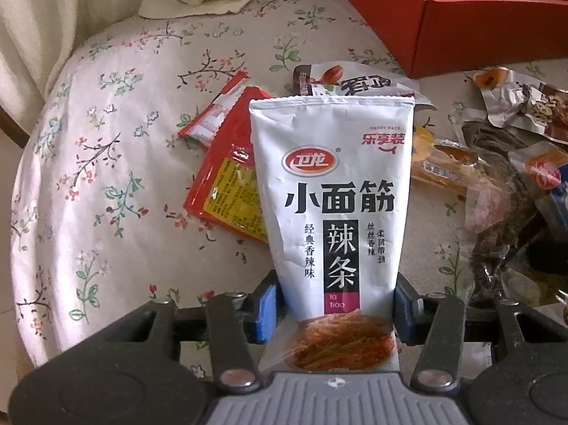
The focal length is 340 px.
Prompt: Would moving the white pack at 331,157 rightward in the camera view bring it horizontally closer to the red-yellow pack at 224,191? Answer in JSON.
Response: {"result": "no"}

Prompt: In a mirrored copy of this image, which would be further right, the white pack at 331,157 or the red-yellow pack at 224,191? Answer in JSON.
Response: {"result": "the red-yellow pack"}

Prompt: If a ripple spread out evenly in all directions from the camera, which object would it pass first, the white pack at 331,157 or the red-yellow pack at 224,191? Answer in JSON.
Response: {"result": "the white pack"}

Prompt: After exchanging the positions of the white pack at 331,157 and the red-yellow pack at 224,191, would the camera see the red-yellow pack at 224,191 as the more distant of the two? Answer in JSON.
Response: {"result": "no"}

